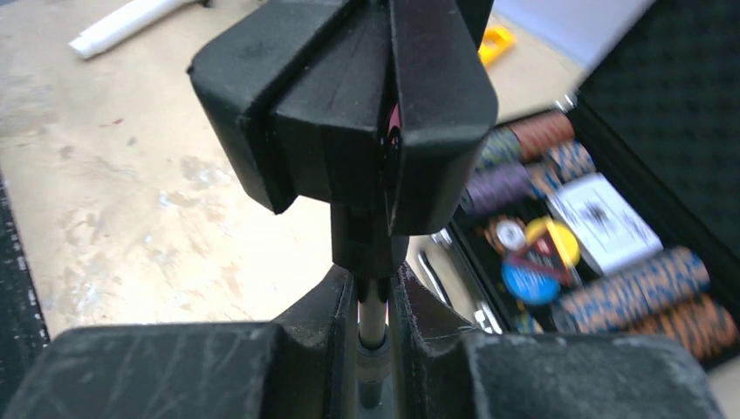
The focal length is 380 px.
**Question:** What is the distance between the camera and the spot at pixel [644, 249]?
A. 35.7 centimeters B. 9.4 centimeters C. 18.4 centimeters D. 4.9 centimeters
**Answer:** A

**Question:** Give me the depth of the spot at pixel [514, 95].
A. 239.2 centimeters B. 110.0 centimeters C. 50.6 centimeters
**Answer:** C

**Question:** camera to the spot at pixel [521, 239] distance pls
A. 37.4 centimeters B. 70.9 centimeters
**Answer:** A

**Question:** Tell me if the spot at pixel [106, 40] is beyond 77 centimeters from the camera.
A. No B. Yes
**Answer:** A

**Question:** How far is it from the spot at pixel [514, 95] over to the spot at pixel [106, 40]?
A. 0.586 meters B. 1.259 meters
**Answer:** A

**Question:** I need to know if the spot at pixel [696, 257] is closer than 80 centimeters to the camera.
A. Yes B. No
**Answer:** A

